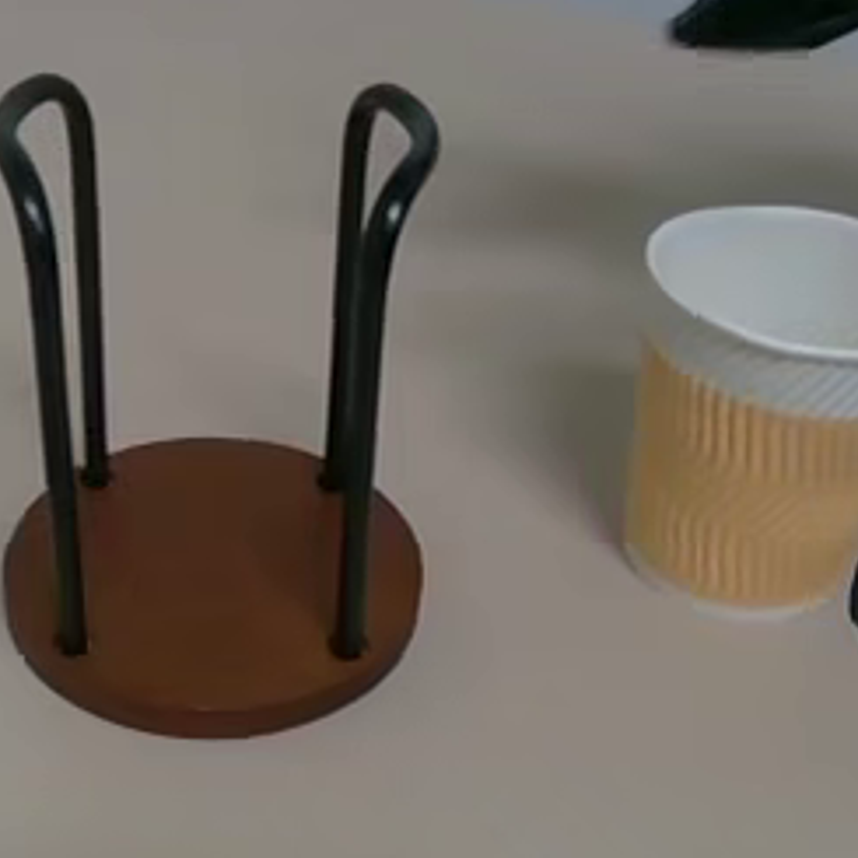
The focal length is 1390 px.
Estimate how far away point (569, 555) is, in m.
0.361
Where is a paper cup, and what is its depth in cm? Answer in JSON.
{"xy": [775, 379], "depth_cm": 29.5}
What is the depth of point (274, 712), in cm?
31.0
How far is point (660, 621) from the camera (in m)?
0.342
